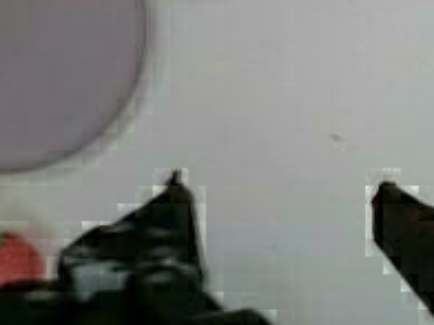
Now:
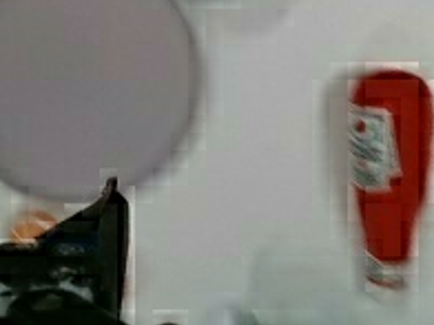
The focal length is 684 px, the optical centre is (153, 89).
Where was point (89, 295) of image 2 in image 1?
on the gripper
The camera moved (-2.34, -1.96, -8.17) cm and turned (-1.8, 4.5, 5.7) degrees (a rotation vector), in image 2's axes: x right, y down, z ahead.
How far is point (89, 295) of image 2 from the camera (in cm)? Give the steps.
Match in image 1: it moves with the camera, so can't triangulate
Depth ≈ 11.0 cm
